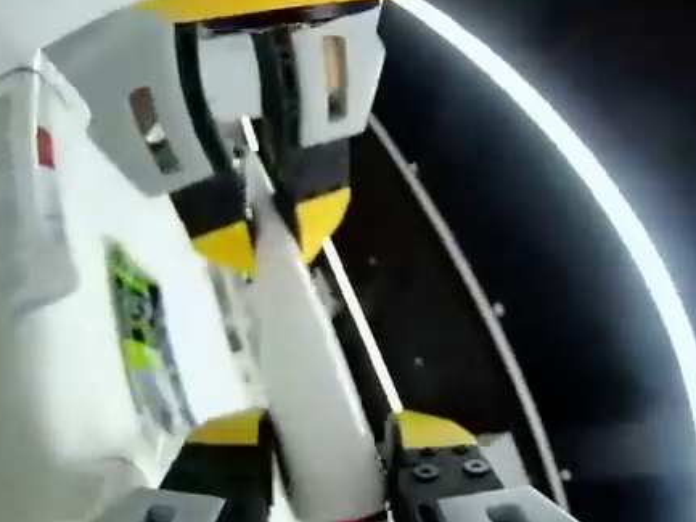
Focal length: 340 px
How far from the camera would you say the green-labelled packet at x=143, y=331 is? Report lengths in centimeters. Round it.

It's about 23cm away.

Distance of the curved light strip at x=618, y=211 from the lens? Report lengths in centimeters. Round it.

Its depth is about 131cm.

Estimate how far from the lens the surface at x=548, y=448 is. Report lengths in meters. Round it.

Roughly 2.09m.

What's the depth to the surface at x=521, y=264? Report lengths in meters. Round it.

That's 2.36m.

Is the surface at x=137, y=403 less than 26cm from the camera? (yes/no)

Yes

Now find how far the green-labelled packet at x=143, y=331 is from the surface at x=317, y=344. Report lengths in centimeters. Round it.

That's roughly 19cm.

